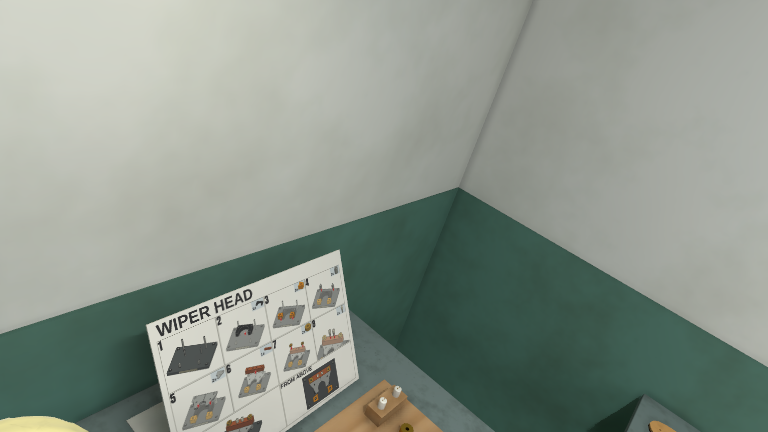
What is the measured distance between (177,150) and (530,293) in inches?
44.72

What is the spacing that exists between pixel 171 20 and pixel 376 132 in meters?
0.531

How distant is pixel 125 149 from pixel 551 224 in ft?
3.717

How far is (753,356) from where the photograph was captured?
3.830ft

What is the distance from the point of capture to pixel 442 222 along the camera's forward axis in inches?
63.97

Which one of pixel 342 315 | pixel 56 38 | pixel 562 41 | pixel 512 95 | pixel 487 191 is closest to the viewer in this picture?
pixel 56 38

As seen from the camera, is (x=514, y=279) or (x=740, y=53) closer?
(x=740, y=53)

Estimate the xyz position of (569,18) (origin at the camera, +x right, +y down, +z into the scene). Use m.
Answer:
(0.484, -0.515, 1.267)

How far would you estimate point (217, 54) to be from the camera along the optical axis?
0.689 m

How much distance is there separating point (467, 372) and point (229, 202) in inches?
46.43

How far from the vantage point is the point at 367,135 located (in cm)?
106.0

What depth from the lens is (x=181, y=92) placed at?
67.8cm

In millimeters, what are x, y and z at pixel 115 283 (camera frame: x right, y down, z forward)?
(-419, 105, 758)

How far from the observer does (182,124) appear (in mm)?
704

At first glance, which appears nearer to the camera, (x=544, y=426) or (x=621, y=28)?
(x=621, y=28)

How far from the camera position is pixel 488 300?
159.7 centimetres

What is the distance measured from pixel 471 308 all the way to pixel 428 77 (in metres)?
0.843

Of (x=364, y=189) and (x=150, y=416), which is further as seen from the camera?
(x=364, y=189)

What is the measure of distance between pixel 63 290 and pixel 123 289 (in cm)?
9.1

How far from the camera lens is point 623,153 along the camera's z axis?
125.3cm

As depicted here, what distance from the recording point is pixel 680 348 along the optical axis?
1262 millimetres

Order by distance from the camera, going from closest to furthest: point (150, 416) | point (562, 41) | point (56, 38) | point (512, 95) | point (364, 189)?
point (56, 38), point (150, 416), point (364, 189), point (562, 41), point (512, 95)

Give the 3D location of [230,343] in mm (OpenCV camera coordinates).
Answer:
(-263, 219, 832)
